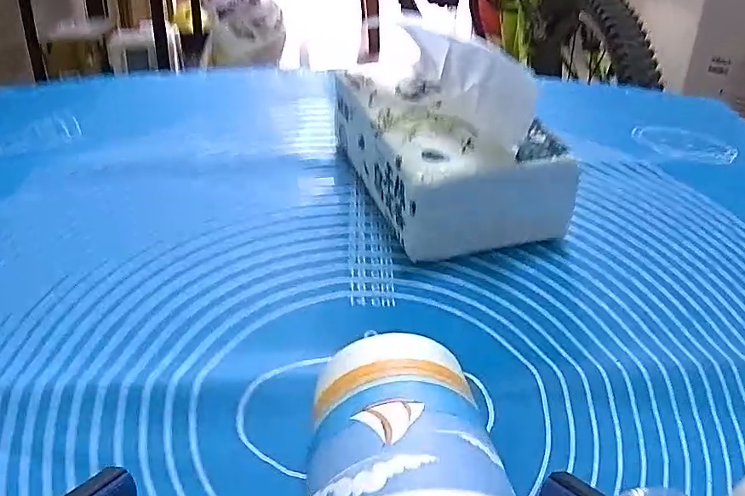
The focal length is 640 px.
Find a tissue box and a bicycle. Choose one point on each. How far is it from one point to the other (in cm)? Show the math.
Tissue box: pixel (451, 196), depth ≈ 27.9 cm
Bicycle: pixel (579, 35), depth ≈ 70.2 cm
Difference in the image plane ≈ 39.6 cm
Depth difference = 70.2 - 27.9 = 42.3 cm
Straight-line distance = sqrt(difference in the image plane^2 + depth difference^2) = sqrt(39.6^2 + 42.3^2) = 57.9 cm
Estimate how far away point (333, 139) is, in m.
0.396
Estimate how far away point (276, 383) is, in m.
0.251
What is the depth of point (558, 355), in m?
0.261
